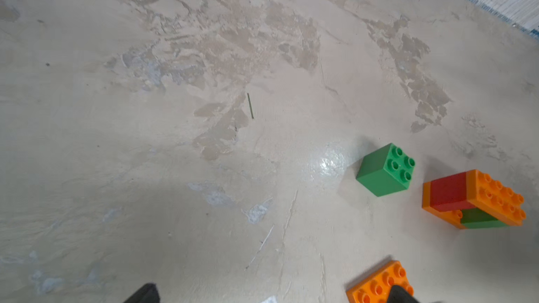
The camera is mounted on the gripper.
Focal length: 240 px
Along the viewing direction, how far away is the green brick at (387, 167)? 22.2 centimeters
Operator check: the green brick at (387, 167) left or right of TCP? Right
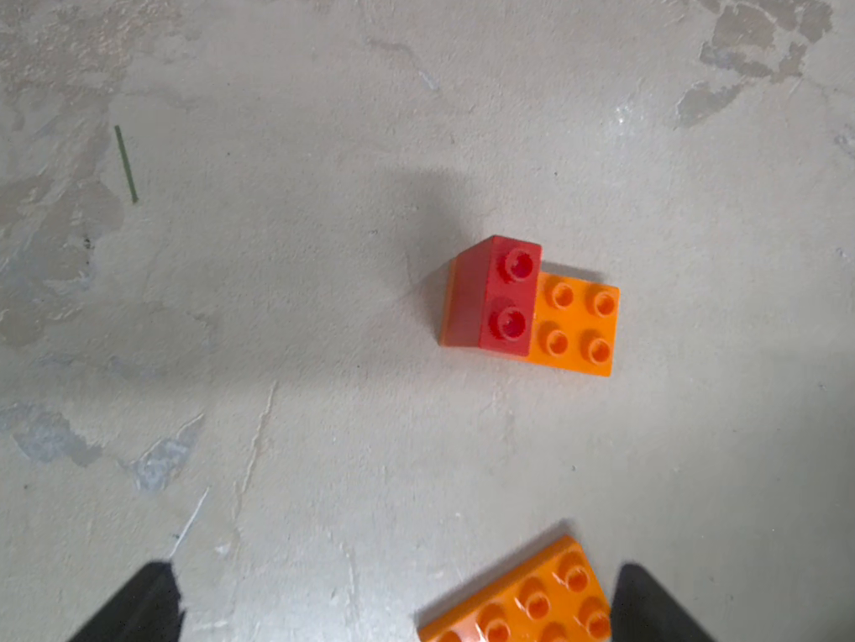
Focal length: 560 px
Along the viewing direction, how far away is the orange brick at (533, 621)? 19.0 centimeters
Operator check: the orange brick at (533, 621) left or right of TCP? Right
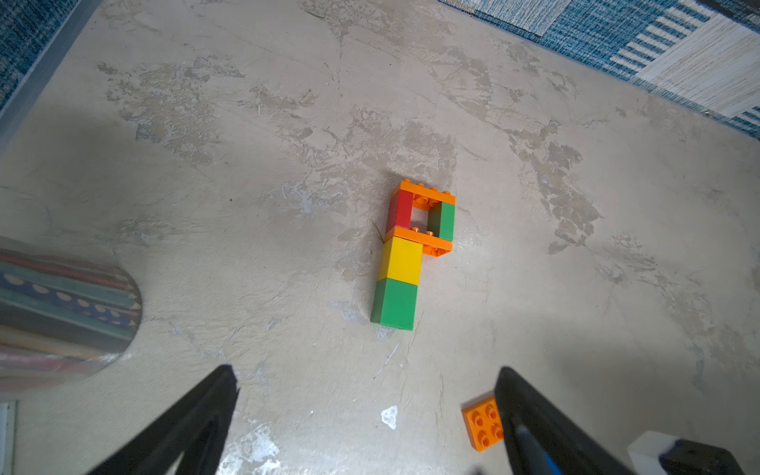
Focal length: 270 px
Along the viewing direction, how far away is the orange brick at (481, 414)? 25.3 centimeters
Operator check: the green brick at (394, 304) left or right of TCP? Right
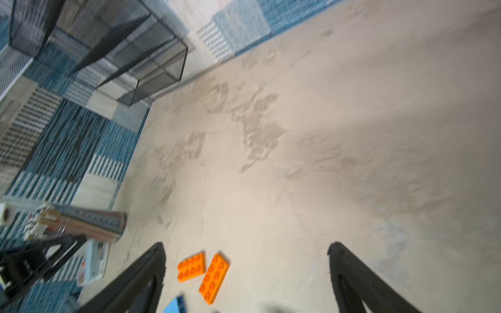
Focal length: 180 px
Along the viewing direction, how far away is the orange brick at (218, 268)? 30.1 centimeters
Operator check: the orange brick at (218, 268) left or right of TCP? Left
